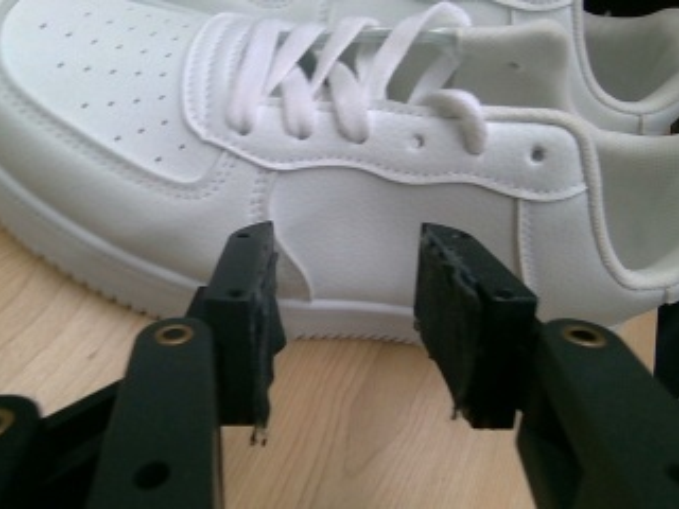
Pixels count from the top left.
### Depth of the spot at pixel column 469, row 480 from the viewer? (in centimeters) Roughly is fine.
18 centimeters.

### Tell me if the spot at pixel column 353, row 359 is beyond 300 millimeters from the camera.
No.

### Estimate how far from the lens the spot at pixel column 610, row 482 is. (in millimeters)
52 millimeters.

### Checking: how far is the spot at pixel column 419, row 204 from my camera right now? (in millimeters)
127 millimeters.

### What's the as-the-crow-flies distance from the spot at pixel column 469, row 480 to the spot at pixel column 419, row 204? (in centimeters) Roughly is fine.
12 centimeters.

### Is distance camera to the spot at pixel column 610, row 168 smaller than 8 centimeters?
No.

